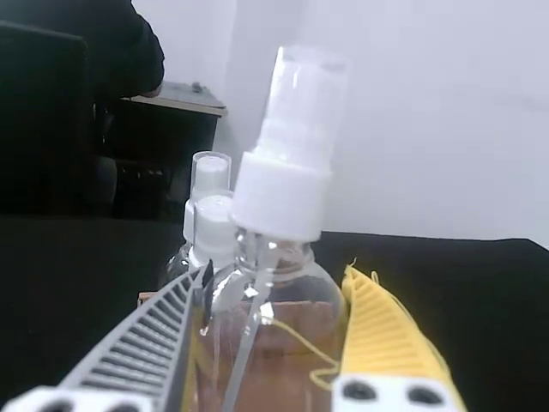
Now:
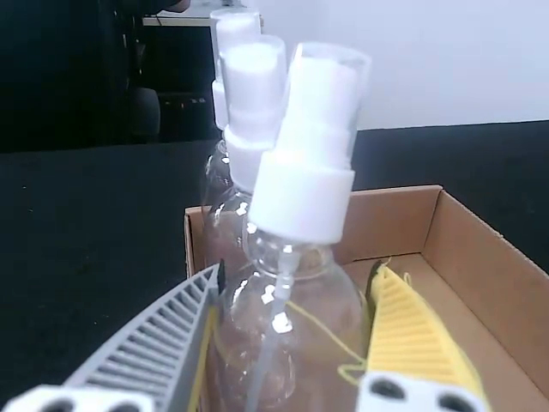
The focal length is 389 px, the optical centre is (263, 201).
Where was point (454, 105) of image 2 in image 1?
[384, 209]
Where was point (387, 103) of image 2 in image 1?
[327, 200]
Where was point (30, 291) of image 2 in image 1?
out of view
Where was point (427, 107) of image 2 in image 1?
[361, 208]
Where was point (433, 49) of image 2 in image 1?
[368, 160]
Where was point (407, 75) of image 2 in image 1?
[345, 179]
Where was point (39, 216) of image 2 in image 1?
out of view
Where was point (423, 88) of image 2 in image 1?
[358, 192]
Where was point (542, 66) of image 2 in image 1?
[456, 187]
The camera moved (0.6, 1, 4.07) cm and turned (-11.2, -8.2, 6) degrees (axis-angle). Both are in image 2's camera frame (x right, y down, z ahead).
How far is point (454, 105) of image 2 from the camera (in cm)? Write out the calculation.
Match in image 1: (384, 209)
Lens distortion: small
With the camera's turn undone = (384, 209) rotated by (11.2, 8.2, -6) degrees = (447, 114)
Shift in y = 114 − 105 = 9 px, too small to triangulate
Estimated depth ≈ 86.2 cm
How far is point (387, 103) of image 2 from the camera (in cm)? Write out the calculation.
Match in image 1: (327, 200)
Lens distortion: small
With the camera's turn undone = (327, 200) rotated by (11.2, 8.2, -6) degrees = (384, 111)
Shift in y = 111 − 103 = 8 px, too small to triangulate
Estimated depth ≈ 100.4 cm
